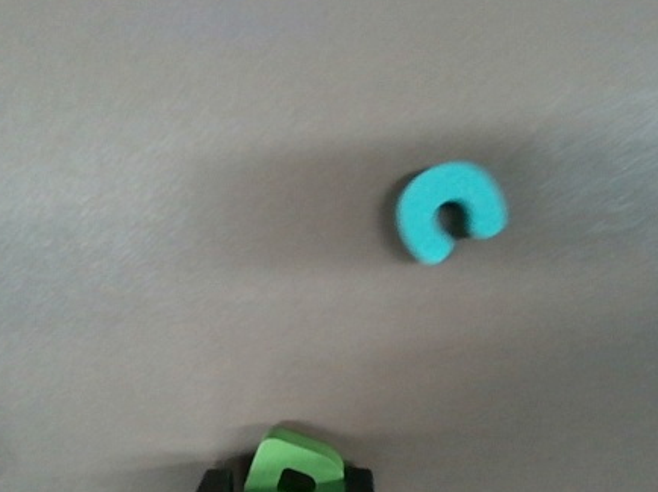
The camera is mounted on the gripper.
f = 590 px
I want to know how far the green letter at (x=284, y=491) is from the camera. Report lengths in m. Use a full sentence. From the lens, the green letter at (x=284, y=491) is about 0.147 m away.
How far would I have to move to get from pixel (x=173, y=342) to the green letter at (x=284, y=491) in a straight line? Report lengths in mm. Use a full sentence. The distance separating pixel (x=173, y=342) and the green letter at (x=284, y=491) is roughly 48 mm.
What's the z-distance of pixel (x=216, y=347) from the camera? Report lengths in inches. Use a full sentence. Relative to the camera, pixel (x=216, y=347) sits at a depth of 6.0 in.
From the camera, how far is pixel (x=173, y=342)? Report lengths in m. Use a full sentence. Along the camera's viewing axis, pixel (x=173, y=342) is 0.153 m out.
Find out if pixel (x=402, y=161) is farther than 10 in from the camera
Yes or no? no
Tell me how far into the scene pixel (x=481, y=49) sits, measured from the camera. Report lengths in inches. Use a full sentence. In this image, the depth of pixel (x=481, y=49) is roughly 5.9 in.
